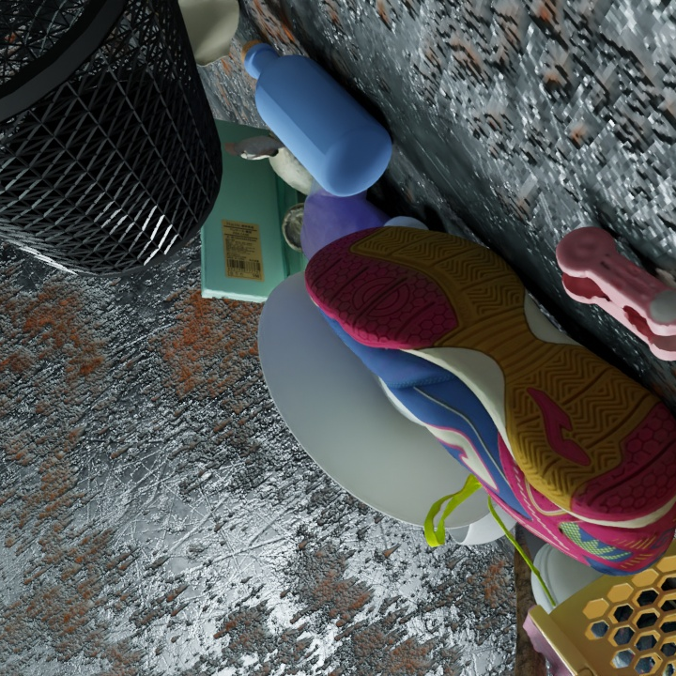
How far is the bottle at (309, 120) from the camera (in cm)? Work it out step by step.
Edge pixels: (248, 49), (378, 180)
Actual span ≈ 11.0 cm
Span in pixels = √((378 − 248)² + (180 − 49)²) = 185 px
Focal length ≈ 860 px
Distance from the camera = focal length × actual span ÷ span in pixels = 860 × 11.0 ÷ 185 = 51.1 cm
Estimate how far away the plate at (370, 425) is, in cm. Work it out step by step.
Edge pixels: (270, 294), (471, 534)
Actual span ≈ 23.1 cm
Span in pixels = √((471 − 270)² + (534 − 294)²) = 313 px
Distance from the camera = focal length × actual span ÷ span in pixels = 860 × 23.1 ÷ 313 = 63.5 cm
